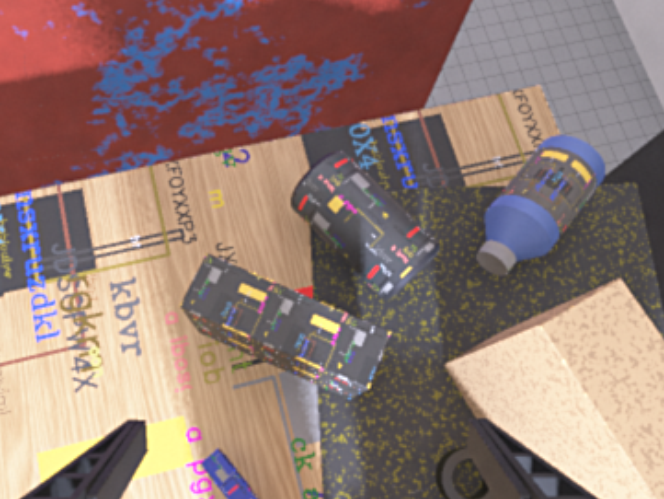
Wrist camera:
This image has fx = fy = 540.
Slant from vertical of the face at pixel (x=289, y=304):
90 deg
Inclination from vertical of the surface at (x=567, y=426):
0 deg
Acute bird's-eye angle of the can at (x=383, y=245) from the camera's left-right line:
45 deg
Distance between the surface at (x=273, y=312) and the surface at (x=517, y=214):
226 mm
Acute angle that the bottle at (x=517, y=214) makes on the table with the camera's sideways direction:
51 deg
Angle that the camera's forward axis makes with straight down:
20 deg
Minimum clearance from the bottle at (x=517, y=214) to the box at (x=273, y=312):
125 mm
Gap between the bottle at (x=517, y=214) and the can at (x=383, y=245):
35 mm
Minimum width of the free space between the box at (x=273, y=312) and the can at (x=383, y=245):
43 mm
